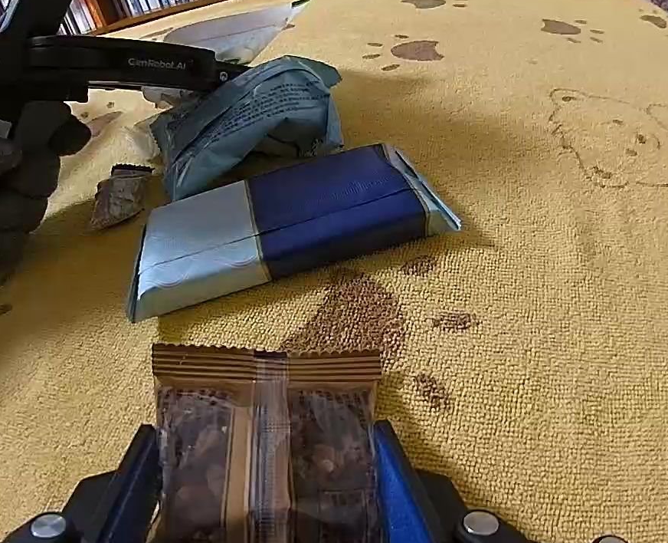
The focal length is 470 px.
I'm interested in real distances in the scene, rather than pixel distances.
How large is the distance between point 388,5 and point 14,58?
351 millimetres

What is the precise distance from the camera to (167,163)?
0.725 ft

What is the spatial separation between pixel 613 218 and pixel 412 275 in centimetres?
9.0

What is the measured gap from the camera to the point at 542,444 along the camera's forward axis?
112 mm

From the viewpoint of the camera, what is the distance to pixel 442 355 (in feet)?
0.450

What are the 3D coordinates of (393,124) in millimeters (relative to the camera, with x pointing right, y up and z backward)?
(32, 75, -233)

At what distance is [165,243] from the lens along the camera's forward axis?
0.170 meters

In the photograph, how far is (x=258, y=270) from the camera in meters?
0.161

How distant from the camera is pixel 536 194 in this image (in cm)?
18.1

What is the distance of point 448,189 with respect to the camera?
7.50 inches

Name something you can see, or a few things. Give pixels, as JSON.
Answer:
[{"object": "brown clear-windowed snack packet", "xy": [264, 482]}]

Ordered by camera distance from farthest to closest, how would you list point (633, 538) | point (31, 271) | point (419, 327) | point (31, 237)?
point (31, 237) → point (31, 271) → point (419, 327) → point (633, 538)

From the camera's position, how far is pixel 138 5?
5.276 ft

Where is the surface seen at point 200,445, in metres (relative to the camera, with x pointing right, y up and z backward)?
(-0.032, -0.042, -0.105)

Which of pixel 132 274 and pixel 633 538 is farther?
pixel 132 274

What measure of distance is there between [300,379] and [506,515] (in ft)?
0.215

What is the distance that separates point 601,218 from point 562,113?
0.284 feet
